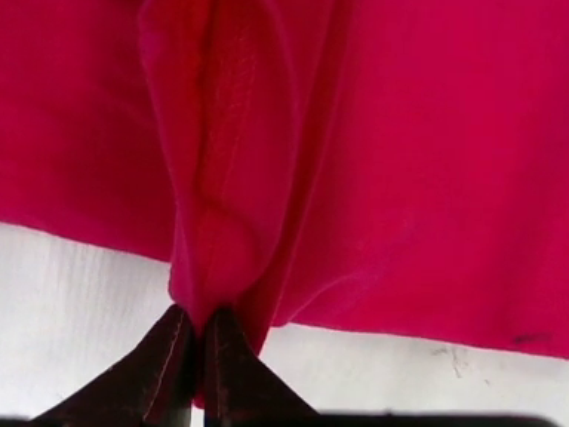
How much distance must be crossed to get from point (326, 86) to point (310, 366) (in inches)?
4.03

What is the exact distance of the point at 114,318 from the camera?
0.190m

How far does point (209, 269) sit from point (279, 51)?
56 mm

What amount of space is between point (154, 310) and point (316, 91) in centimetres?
8.9

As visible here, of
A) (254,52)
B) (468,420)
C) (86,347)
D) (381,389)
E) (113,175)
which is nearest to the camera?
(468,420)

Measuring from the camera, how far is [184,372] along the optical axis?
0.310 feet

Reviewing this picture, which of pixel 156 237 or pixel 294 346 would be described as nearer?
pixel 156 237

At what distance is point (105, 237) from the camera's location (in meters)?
0.172

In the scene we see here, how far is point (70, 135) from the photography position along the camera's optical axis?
16.3 cm

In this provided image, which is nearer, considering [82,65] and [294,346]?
[82,65]

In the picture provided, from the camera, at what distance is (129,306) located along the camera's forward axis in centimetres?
18.9

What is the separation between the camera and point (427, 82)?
0.174 metres

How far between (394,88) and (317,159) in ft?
0.102

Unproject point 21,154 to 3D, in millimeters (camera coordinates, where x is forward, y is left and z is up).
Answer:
(161, 75, 17)

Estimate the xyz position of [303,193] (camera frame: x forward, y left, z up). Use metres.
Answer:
(0.162, -0.005, 0.005)

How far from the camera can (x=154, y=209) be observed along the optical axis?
0.556 ft

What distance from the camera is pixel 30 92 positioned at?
0.519ft

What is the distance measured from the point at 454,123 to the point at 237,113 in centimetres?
7.2

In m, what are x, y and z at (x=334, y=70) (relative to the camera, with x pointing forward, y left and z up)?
(0.162, -0.013, 0.038)

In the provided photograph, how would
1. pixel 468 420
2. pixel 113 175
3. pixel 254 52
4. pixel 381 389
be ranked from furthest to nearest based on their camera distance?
pixel 381 389 > pixel 113 175 > pixel 254 52 > pixel 468 420

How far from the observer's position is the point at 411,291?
0.627 ft

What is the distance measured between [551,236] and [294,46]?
0.106 m
